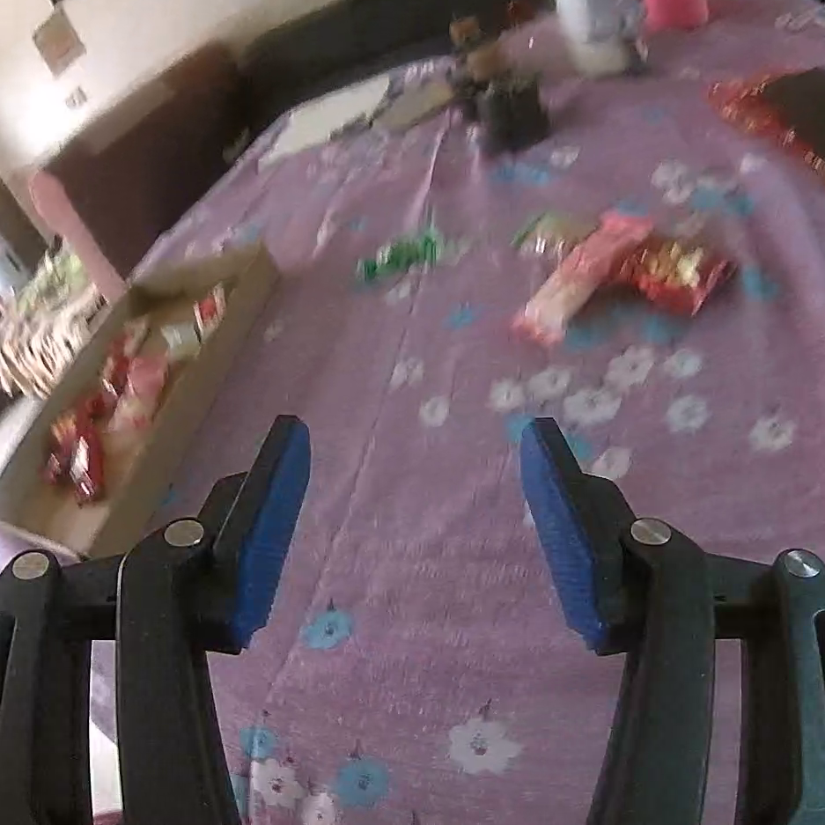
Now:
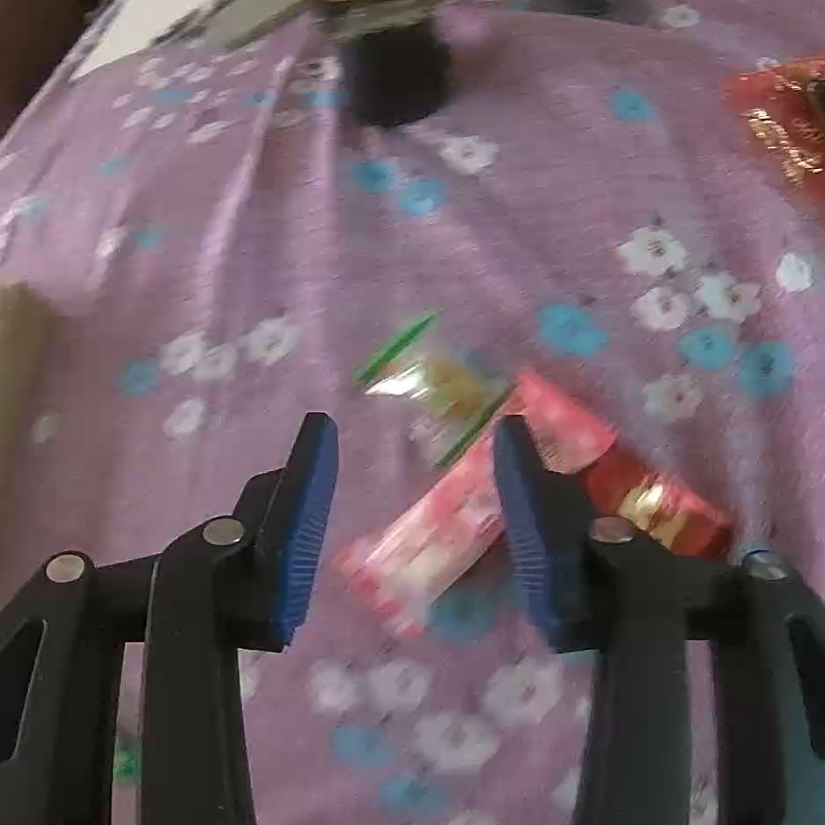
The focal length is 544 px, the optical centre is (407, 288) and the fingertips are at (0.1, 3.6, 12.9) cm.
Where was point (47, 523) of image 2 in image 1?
[265, 390]
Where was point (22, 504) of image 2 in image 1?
[240, 387]
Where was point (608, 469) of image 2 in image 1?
[652, 244]
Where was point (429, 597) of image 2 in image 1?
[565, 313]
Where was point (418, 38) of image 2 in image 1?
[530, 96]
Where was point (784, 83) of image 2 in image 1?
[747, 87]
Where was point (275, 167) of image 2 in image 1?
[444, 179]
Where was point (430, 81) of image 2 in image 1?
[540, 122]
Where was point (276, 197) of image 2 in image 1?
[447, 191]
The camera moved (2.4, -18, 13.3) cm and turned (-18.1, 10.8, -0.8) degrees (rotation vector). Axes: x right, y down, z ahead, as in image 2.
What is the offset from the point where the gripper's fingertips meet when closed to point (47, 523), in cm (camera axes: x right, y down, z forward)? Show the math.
In image 1: (265, 390)
Lens distortion: too large to triangulate
Depth ≈ 22.3 cm
Right of the camera ≈ -19.2 cm
Down from the camera ≈ 12.5 cm
Offset = (right, down, depth) - fingertips = (-19.2, 12.5, 22.3) - (0.1, 3.6, 12.9) = (-19.3, 8.9, 9.4) cm
Between the fingers? no
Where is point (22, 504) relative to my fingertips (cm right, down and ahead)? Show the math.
In image 1: (240, 387)
Lens distortion: too large to triangulate
Depth ≈ 23.3 cm
Right of the camera ≈ -21.9 cm
Down from the camera ≈ 12.3 cm
Offset = (right, down, depth) - fingertips = (-21.9, 12.3, 23.3) - (0.1, 3.6, 12.9) = (-22.0, 8.7, 10.4) cm
Between the fingers? no
